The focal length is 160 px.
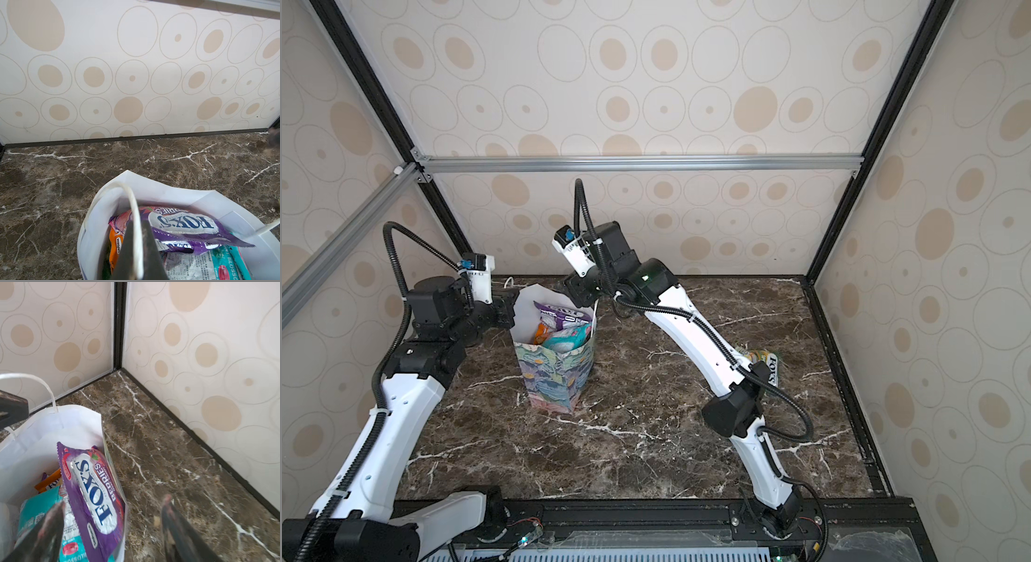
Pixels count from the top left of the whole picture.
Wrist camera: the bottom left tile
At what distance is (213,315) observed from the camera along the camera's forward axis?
380mm

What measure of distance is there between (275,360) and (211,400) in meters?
0.159

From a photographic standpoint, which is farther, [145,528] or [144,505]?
[144,505]

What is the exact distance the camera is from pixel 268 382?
37.9cm

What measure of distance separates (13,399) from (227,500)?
0.525 m

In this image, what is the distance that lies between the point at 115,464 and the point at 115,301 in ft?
1.616

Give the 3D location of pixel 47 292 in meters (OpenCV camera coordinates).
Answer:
(-0.240, -0.312, 0.364)

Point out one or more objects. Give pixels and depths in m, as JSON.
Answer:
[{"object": "purple packet", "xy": [93, 500], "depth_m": 0.184}]

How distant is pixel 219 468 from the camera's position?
0.511 metres

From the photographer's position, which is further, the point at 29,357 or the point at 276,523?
the point at 276,523

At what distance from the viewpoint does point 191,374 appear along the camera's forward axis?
495 millimetres

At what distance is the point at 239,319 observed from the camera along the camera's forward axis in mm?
354

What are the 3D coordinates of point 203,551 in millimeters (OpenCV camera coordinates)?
(24, 48, 69)

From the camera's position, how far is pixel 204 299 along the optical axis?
37.5cm

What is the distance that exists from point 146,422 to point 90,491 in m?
0.383

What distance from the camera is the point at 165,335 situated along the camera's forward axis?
0.487 m

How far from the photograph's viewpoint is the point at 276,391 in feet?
1.235

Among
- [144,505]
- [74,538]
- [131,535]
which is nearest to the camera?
[74,538]
